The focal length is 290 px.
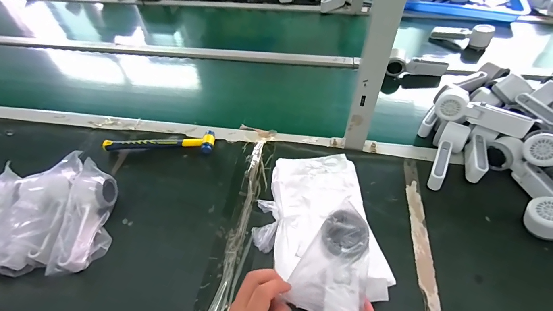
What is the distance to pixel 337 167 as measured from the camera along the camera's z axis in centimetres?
52.2

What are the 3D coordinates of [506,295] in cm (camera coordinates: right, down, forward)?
(35.2, 21.5, 44.0)

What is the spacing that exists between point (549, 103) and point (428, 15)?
2.033 feet

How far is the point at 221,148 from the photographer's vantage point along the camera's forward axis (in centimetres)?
64.8

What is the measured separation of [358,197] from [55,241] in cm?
50.7

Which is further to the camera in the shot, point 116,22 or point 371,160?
point 116,22

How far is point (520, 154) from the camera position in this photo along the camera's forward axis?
0.549m

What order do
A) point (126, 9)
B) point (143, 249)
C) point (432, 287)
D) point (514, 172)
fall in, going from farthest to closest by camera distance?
point (126, 9) > point (514, 172) > point (143, 249) > point (432, 287)

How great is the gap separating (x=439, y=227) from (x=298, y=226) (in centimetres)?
25.6

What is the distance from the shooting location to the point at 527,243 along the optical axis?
48.9cm

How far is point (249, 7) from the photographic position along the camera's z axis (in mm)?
1125

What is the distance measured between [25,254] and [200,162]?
0.325 meters

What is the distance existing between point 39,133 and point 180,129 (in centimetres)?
35.7

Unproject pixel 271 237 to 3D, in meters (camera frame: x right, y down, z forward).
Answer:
(-0.008, 0.138, 0.482)

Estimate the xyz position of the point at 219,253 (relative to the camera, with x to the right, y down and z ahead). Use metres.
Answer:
(-0.097, 0.168, 0.494)

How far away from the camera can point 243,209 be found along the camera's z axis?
1.782 ft

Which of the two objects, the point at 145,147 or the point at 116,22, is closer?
the point at 145,147

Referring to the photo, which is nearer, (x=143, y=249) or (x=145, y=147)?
(x=143, y=249)

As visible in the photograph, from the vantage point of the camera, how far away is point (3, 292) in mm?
469

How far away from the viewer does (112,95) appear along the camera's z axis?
0.921m

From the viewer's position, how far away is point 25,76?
1.286 metres

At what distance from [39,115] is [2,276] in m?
0.454

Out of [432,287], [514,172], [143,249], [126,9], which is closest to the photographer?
[432,287]
